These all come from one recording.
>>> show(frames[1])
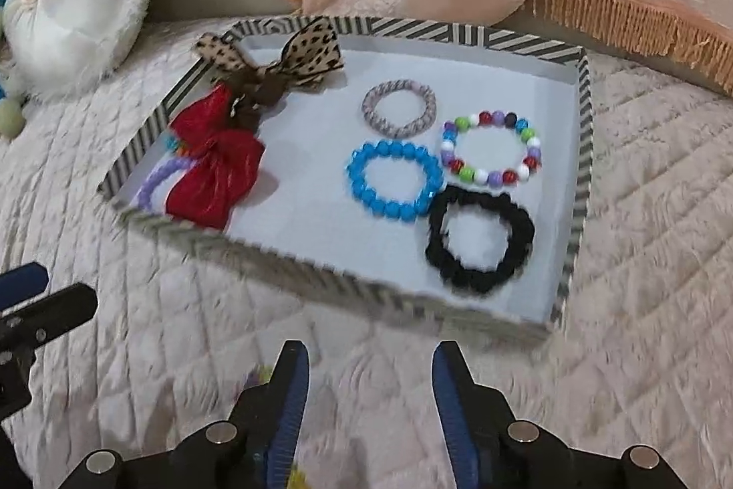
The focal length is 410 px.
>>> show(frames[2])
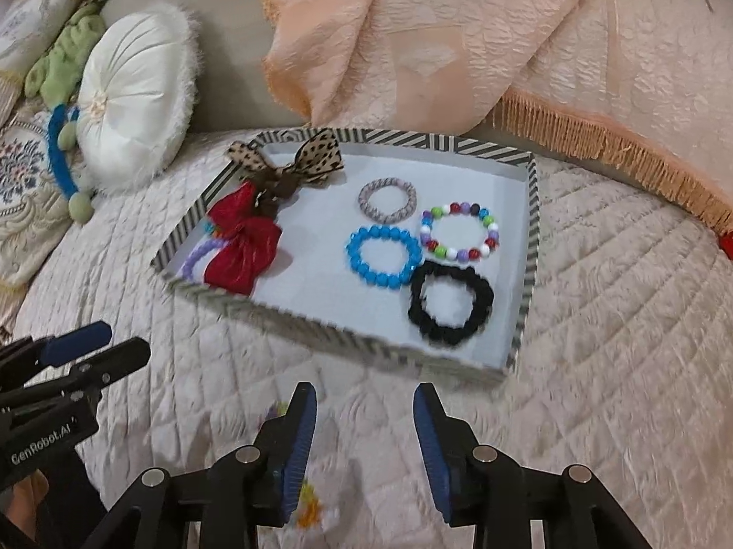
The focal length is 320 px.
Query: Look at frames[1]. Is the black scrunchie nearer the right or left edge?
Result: Right.
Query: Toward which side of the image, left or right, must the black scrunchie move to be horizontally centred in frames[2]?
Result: Left.
